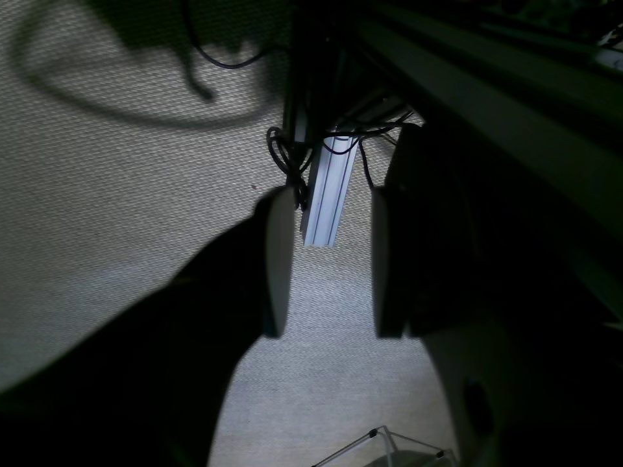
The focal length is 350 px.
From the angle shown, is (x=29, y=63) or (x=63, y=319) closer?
(x=29, y=63)

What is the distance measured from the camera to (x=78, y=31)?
0.59m

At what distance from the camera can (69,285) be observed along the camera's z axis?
0.89m

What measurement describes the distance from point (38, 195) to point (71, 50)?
1.005ft

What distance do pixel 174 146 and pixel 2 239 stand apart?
445 mm

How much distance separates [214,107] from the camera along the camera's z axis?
0.66m

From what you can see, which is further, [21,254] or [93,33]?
[21,254]

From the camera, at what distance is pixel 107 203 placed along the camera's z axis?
766 millimetres

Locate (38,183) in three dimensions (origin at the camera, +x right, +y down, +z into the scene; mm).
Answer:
(-528, -97, 732)

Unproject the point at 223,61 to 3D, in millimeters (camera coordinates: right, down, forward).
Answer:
(-148, -294, 620)

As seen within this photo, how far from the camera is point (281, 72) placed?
635 millimetres

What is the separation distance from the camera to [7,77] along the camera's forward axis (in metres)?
0.62

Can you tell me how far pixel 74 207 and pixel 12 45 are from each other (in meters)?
0.30

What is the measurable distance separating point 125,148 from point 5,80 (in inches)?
7.74

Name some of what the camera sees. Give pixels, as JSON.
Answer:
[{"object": "pale metal post", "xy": [326, 194]}]

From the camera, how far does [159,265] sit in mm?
873

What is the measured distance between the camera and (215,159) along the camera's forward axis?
2.373 feet
